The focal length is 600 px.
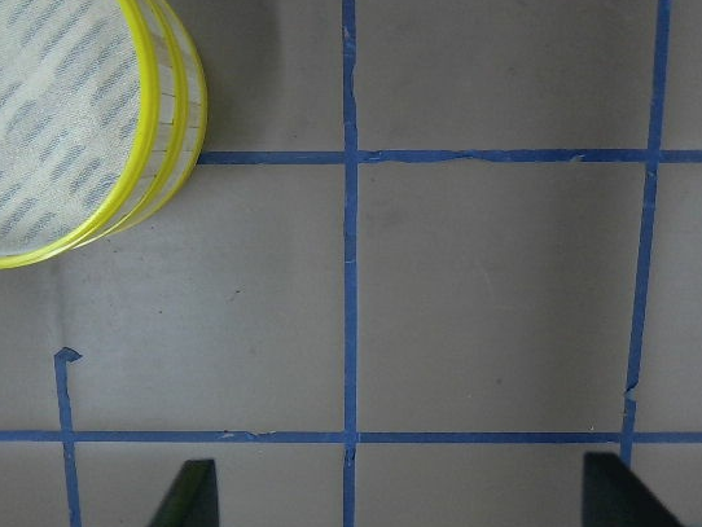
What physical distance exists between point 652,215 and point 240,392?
36.9 centimetres

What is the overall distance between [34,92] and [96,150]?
53mm

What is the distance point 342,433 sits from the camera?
1.707 feet

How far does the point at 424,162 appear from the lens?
47.2 centimetres

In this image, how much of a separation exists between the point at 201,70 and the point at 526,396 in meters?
0.374

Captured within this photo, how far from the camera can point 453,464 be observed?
0.524 m

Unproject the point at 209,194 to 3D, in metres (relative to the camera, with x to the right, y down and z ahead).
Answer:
(-0.114, -0.055, 0.481)

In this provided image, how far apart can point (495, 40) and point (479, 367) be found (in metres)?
0.263

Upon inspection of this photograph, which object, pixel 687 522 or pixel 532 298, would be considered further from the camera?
pixel 687 522

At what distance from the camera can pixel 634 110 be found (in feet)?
1.510

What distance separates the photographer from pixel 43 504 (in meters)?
0.540

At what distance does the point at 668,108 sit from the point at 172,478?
514mm

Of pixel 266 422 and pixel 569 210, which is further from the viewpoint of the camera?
pixel 266 422

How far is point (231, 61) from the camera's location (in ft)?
1.507

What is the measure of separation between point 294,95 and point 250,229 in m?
0.113

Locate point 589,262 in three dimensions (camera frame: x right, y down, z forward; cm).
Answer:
(19.4, -0.1, 48.6)

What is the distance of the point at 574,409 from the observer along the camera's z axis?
20.14 inches

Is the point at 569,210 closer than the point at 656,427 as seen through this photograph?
Yes

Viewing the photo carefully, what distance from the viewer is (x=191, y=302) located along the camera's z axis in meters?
0.499

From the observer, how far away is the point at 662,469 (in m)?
0.521

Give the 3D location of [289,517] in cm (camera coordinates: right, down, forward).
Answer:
(-5.5, 22.5, 53.7)
